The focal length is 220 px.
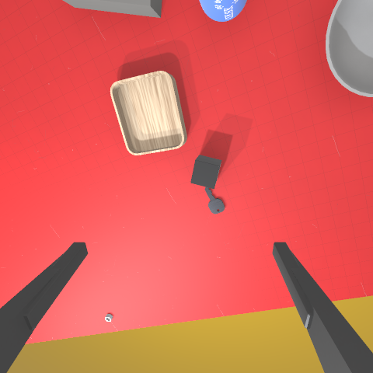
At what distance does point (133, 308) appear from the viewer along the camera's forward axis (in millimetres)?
440

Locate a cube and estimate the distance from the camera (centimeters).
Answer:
[206,171], 27.9 centimeters

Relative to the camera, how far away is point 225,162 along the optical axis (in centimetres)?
30.2

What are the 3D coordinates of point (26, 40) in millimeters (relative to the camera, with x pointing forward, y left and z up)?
(308, 207, 191)

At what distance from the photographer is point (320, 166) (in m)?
0.275

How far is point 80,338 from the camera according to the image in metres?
2.026

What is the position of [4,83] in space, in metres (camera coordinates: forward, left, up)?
(0.337, 0.256, 0.146)

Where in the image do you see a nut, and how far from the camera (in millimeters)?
(109, 318), 454 millimeters

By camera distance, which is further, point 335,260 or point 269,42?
point 335,260

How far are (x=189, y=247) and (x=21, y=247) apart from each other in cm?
32.5

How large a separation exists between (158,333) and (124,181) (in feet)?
6.143

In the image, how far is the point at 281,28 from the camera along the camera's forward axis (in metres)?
0.238

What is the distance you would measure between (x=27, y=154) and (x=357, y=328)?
1.968m

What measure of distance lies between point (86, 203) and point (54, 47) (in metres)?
0.222

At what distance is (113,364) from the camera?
205.6 cm

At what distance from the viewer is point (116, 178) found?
0.349 m

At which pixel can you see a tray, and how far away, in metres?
(149, 113), 0.300 metres

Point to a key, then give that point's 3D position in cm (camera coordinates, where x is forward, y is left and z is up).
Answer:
[214, 203], at (32.3, -4.3, -2.5)

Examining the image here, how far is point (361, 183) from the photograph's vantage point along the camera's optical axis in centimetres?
27.0
